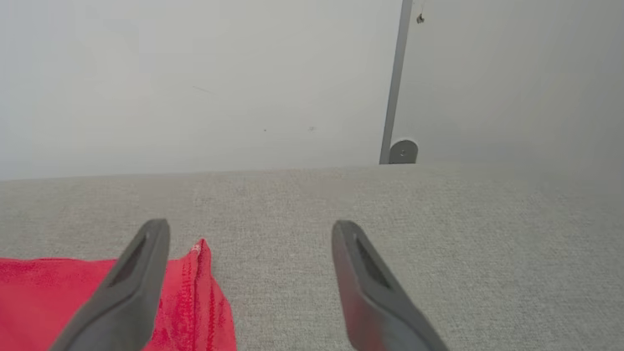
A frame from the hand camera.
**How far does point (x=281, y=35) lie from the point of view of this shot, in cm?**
51.3 centimeters

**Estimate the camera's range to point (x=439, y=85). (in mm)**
596 millimeters

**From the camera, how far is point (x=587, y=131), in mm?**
664 millimeters

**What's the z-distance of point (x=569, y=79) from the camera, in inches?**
24.2 inches

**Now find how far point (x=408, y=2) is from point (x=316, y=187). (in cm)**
29.1 centimeters

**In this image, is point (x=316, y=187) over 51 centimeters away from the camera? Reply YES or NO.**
NO

